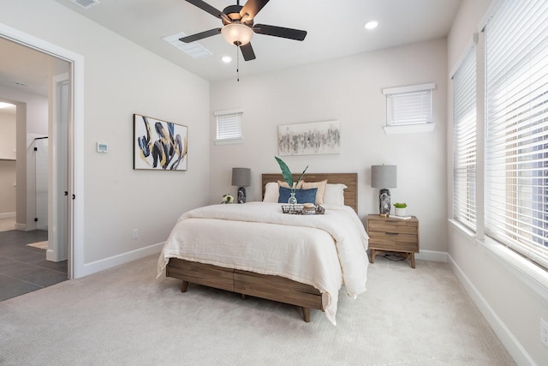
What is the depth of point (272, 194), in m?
3.969
